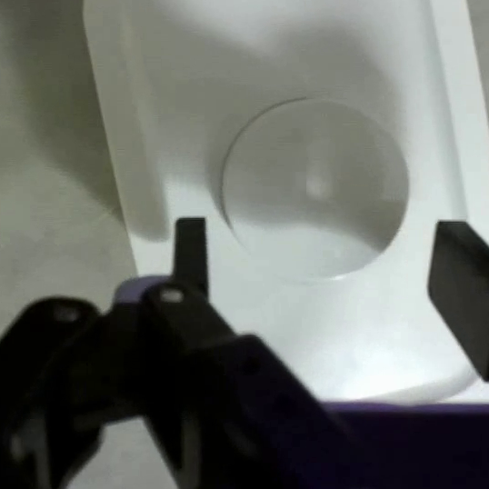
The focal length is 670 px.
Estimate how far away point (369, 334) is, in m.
0.198
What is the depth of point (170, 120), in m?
0.189
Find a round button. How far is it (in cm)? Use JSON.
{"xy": [315, 189], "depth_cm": 18.5}
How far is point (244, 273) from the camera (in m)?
0.193
